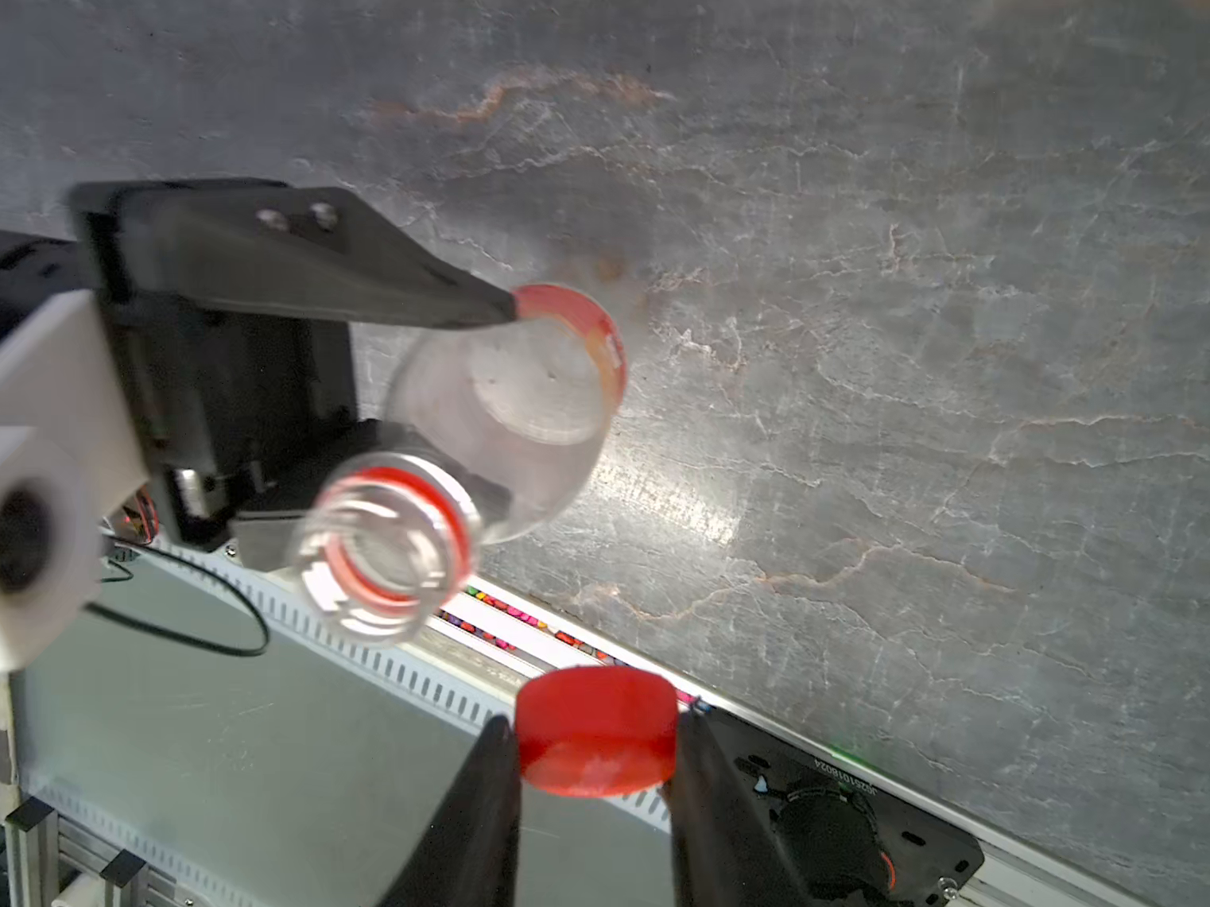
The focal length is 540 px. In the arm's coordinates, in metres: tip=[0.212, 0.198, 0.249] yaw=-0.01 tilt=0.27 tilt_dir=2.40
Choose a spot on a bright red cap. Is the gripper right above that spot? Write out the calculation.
Bright red cap: at (593, 715)
Spot straight below the gripper: (592, 751)
Error right in the picture ≈ 0.001 m
Error up in the picture ≈ 0.012 m
Picture right, in the arm's axes = (cos(yaw), sin(yaw)) = (cos(-0.01), sin(-0.01)) = (1.000, -0.010)
Picture up, in the arm's axes = (-sin(yaw), cos(yaw)) = (0.010, 1.000)
Move = error right × picture right + error up × picture up = 0.001 × (1.000, -0.010) + 0.012 × (0.010, 1.000) = (0.001, 0.012) m
Target = tip + move = (0.212, 0.198) + (0.001, 0.012) = (0.213, 0.210) m
Distance to move = √(0.001² + 0.012²) = 0.012 m
Lined up (within 0.02 m)? 0.012 < 0.02, so yes
